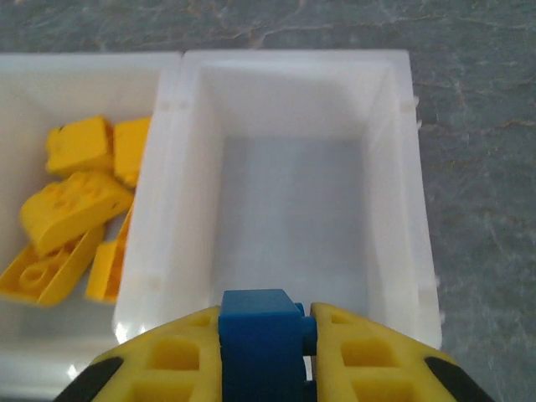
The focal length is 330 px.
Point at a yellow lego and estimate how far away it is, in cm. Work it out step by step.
Pixel: (69, 207)
Edges: (61, 182), (87, 230)
Span in pixels = √((87 − 61)² + (230 − 182)²) = 55 px
Actual span ≈ 3.4 cm
Depth = focal length × actual span / span in pixels = 330 × 3.4 / 55 = 20.4 cm
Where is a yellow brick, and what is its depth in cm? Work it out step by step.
Pixel: (129, 133)
Edges: (120, 178), (133, 120)
Span in pixels = √((133 − 120)² + (178 − 120)²) = 59 px
Actual span ≈ 4.1 cm
Depth = focal length × actual span / span in pixels = 330 × 4.1 / 59 = 22.9 cm
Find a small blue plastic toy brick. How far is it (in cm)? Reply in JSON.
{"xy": [266, 335], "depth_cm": 7.6}
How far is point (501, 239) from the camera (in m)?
0.211
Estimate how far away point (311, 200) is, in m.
0.226
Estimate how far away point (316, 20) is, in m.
0.285
